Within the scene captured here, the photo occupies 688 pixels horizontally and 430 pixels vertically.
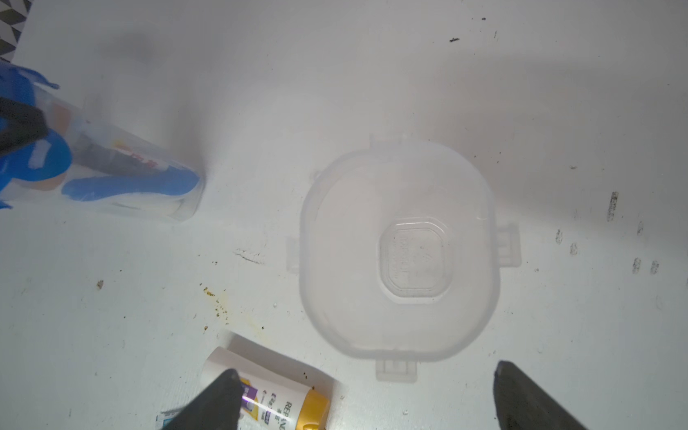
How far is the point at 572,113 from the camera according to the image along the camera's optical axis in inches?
8.70

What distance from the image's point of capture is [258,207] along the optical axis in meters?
0.28

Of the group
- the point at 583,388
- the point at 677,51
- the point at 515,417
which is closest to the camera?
the point at 515,417

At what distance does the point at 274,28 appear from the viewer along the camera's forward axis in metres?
0.32

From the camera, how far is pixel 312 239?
0.26 meters

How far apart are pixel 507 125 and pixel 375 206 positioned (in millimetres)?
128

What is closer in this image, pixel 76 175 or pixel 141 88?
pixel 76 175

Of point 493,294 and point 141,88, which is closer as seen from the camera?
point 493,294

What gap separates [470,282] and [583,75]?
0.18 m

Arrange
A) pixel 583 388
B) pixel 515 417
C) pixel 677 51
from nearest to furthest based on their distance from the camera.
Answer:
pixel 515 417, pixel 583 388, pixel 677 51

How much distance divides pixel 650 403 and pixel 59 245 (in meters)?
0.60

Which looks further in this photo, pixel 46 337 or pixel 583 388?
pixel 46 337

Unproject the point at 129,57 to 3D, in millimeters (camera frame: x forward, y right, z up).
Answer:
(380, -284, 194)

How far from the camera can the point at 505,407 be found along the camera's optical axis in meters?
0.08

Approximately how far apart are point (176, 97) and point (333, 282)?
0.29 meters

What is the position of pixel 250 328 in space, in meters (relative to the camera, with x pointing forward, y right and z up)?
(0.264, -0.090, -0.103)

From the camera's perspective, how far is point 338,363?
0.774ft

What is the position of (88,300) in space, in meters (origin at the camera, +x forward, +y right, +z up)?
(0.327, -0.300, -0.094)

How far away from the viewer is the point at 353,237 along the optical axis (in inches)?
9.90

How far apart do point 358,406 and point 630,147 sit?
288 mm

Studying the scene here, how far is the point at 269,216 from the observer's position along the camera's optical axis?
10.99 inches

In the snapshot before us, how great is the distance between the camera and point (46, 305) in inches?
13.58

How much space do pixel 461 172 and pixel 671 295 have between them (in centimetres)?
16.3
